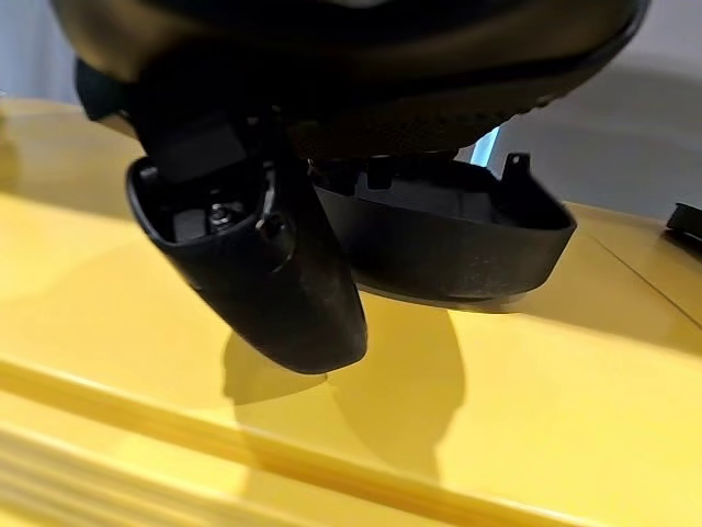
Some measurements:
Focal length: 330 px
From the surface at 260,312 to the surface at 30,280 it is 0.129 metres.
In this photo, of the surface at 132,191 and the surface at 291,461, the one closer to the camera is the surface at 132,191.
Along the camera's viewing axis, the surface at 543,322 is 0.157 metres out.
